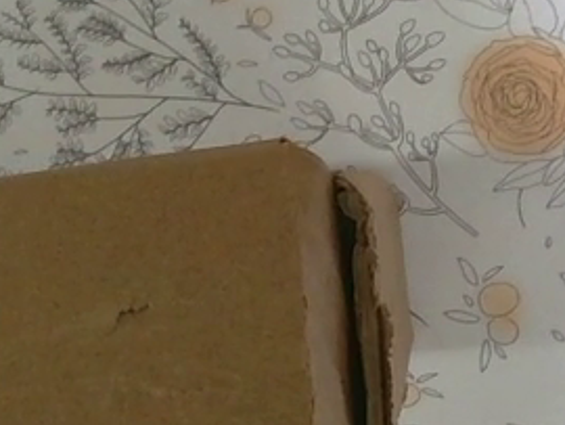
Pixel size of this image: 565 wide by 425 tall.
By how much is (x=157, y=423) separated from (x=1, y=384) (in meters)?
0.02

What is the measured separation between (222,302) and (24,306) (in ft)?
0.08

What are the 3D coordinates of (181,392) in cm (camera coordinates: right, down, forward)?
(-1.1, 1.9, 8.6)

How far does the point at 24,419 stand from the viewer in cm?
9.0

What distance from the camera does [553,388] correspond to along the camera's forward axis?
0.26 m

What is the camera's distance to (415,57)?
26.5 centimetres

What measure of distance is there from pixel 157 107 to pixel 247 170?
191 millimetres

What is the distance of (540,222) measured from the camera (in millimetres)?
257

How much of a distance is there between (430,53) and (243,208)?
186 millimetres

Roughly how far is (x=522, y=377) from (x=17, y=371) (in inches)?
7.83

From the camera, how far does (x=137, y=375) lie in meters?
0.09

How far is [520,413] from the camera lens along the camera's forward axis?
0.845ft

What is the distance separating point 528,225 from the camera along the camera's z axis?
25.8 centimetres

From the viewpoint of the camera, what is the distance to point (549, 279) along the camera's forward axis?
257 millimetres

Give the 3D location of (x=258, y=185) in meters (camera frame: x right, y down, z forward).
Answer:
(-0.003, -0.003, 0.093)

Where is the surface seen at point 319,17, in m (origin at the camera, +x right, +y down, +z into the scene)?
(0.012, -0.065, 0.271)

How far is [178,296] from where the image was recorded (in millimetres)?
90

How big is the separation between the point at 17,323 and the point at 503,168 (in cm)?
19.5
